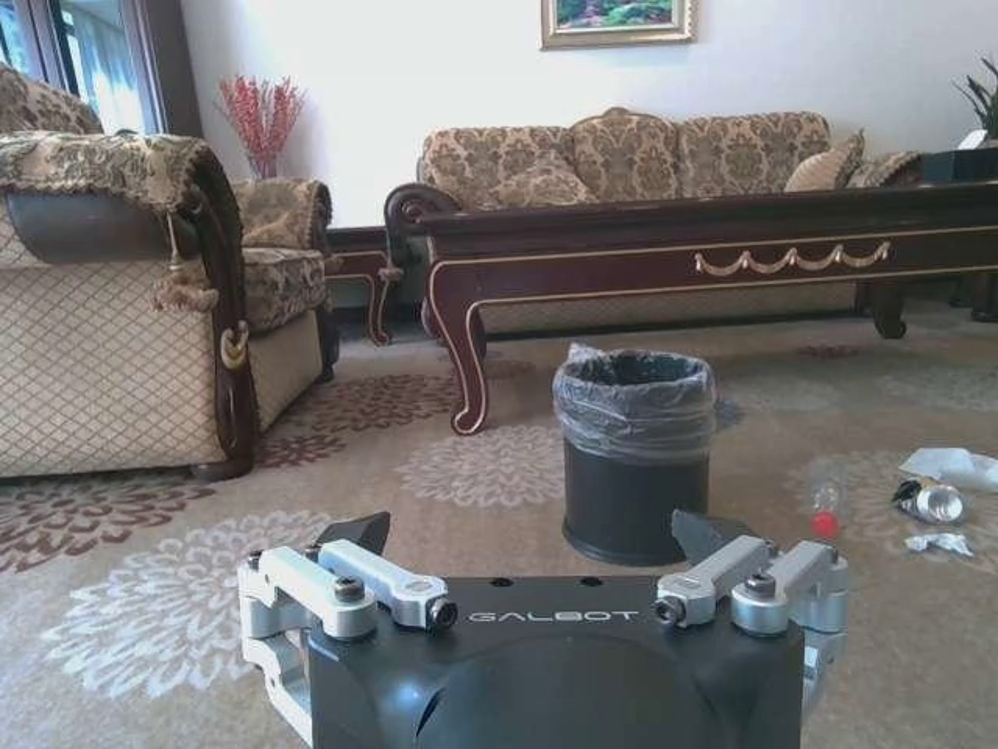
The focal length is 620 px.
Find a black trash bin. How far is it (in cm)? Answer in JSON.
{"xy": [635, 409], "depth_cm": 80.8}
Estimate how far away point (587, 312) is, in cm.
257.7
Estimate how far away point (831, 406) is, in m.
1.50
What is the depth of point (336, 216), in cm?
335.0
